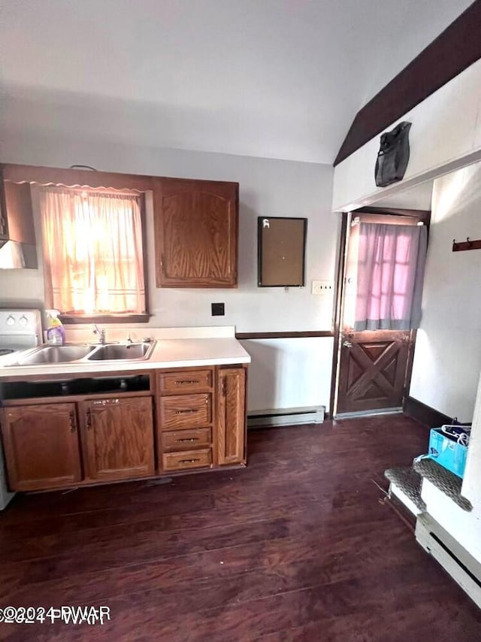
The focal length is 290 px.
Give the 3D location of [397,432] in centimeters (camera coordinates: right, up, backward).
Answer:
(149, -106, -274)

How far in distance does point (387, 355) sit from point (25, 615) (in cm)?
317

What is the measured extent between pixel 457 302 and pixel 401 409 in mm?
1270

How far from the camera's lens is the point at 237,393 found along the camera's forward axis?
2066 millimetres

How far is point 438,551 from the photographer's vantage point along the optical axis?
59.6 inches

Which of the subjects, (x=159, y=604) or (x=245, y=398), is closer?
(x=159, y=604)

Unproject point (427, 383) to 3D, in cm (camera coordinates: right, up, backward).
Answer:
(188, -62, -292)

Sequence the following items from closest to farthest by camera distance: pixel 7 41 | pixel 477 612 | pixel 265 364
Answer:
pixel 477 612
pixel 7 41
pixel 265 364

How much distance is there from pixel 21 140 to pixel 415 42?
2578mm

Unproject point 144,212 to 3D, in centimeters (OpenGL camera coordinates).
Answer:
(-75, 85, -228)

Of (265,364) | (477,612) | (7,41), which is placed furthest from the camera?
(265,364)

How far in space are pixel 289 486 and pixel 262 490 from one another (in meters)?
0.20

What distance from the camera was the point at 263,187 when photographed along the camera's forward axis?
246cm

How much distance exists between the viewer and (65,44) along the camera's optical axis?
159 centimetres

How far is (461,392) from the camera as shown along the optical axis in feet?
8.36

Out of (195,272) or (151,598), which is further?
(195,272)

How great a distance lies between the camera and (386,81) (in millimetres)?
1834

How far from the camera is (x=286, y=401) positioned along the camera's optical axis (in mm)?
2842

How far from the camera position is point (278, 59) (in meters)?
1.73

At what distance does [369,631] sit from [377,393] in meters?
2.14

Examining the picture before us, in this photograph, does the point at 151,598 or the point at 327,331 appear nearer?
the point at 151,598

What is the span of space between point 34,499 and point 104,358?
976 mm

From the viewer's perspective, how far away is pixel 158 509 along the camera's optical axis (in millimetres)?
1824
